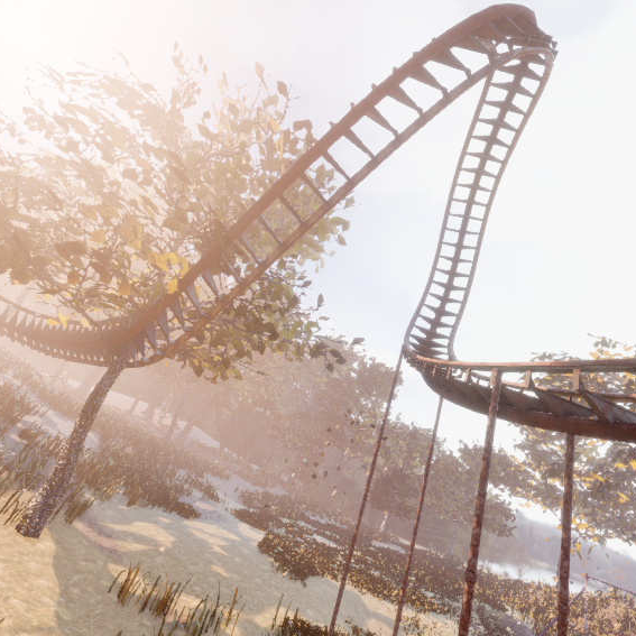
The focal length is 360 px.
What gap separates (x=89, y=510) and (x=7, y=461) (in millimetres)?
4280

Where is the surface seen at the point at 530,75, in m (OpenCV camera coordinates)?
(8.75, -10.01, 14.17)

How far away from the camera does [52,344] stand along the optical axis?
21.8m

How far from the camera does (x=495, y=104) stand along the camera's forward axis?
629 inches

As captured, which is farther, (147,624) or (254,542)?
(254,542)

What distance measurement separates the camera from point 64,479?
13607mm

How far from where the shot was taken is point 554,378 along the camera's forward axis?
3346cm

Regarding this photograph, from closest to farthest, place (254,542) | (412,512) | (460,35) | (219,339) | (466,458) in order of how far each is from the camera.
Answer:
(460,35), (219,339), (254,542), (412,512), (466,458)

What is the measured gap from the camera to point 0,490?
14432mm

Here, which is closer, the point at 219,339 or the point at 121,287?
the point at 121,287

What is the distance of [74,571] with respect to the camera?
486 inches

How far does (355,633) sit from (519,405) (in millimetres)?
14857

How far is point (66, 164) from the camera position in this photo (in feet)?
49.6

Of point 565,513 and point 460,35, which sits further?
point 460,35

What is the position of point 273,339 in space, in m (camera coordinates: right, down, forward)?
(-1.79, 0.83, 14.56)

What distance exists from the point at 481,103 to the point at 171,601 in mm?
23033

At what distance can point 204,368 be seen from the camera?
78.0 ft

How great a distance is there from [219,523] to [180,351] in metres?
14.1

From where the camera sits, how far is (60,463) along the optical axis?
540 inches

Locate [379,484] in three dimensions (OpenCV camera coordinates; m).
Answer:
(8.72, 23.15, 51.05)

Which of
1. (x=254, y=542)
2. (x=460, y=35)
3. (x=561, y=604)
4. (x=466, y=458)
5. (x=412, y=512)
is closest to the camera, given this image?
(x=561, y=604)

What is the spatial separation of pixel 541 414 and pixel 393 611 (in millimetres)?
20043

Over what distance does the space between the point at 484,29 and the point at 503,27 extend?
879 mm
